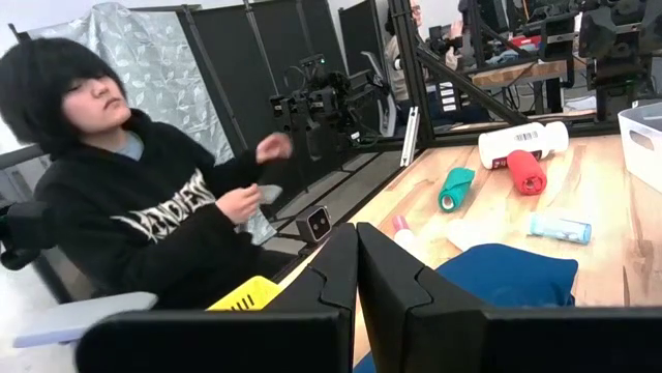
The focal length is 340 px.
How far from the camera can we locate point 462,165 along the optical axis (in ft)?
2.20

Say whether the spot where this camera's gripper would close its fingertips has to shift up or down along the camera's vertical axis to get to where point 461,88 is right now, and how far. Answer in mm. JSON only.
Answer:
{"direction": "up", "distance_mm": 232}

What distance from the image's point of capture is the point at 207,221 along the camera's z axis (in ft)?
2.23

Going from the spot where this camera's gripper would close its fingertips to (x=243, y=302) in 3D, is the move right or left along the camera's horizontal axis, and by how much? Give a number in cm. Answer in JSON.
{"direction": "left", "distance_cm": 10.7}

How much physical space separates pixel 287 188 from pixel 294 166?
0.22 metres

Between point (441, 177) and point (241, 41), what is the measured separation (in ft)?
8.45

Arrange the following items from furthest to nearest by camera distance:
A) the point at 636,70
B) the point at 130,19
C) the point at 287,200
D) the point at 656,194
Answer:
the point at 287,200
the point at 130,19
the point at 636,70
the point at 656,194

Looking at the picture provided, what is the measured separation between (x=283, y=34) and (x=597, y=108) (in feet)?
9.58

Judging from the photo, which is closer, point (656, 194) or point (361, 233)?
point (361, 233)

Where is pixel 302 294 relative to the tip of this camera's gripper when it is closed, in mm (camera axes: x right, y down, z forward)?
(-15, 2, -47)

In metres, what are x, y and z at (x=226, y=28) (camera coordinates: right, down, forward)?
(-0.815, -1.238, 2.643)

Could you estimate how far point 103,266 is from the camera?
0.61 m

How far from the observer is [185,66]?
7.629 feet

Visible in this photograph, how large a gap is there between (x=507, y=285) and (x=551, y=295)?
0.112 feet

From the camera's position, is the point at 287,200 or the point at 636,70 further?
the point at 287,200

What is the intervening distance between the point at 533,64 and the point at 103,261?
5.695ft

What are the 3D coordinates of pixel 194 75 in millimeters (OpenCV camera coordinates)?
(-955, -782, 2381)

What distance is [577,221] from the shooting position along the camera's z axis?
0.40 m

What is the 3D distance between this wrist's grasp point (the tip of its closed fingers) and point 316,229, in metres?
0.42

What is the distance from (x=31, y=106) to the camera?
0.61 metres

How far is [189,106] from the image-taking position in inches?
92.46

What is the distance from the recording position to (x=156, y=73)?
215.8 centimetres

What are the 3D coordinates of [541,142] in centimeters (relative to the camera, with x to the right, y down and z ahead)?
(37.0, -7.4, 58.0)

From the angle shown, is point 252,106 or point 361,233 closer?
point 361,233

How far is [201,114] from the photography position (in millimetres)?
2414

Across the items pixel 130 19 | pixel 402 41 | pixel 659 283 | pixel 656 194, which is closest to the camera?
pixel 659 283

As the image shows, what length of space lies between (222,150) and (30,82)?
1.97m
